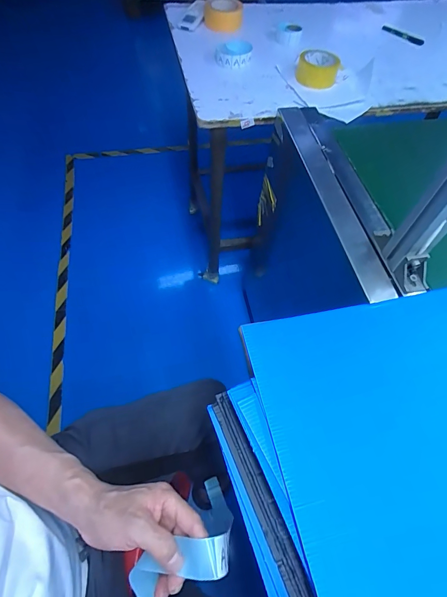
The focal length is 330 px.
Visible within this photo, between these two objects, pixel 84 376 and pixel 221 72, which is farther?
pixel 84 376

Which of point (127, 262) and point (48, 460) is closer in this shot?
point (48, 460)

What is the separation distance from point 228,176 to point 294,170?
41.9cm

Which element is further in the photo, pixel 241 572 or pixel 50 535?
pixel 241 572

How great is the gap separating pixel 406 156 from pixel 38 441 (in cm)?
86.1

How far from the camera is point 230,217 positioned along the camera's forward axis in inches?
68.69

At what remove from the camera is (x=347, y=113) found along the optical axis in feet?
2.559

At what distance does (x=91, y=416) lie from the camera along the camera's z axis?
60.9 centimetres

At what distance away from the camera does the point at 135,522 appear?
0.311 meters

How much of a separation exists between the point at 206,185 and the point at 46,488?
4.430 feet

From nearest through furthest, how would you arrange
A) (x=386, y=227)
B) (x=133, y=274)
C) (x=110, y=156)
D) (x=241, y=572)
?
(x=386, y=227)
(x=241, y=572)
(x=110, y=156)
(x=133, y=274)

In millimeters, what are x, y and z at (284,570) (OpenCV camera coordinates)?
(54, 241, 294)

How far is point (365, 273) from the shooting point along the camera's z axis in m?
0.526

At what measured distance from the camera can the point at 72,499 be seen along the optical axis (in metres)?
0.338

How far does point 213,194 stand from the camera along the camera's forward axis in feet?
4.912

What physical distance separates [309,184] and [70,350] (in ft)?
5.218

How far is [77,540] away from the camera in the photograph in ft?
1.404

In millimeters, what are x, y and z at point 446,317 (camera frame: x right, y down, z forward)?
(256, 22, 380)

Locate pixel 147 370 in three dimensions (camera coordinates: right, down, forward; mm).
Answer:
(-450, 422, 1949)

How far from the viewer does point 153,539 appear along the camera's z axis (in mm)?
307

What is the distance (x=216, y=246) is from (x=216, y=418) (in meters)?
0.970

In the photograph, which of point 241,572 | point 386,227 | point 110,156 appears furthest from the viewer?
point 110,156

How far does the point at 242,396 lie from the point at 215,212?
4.348 ft
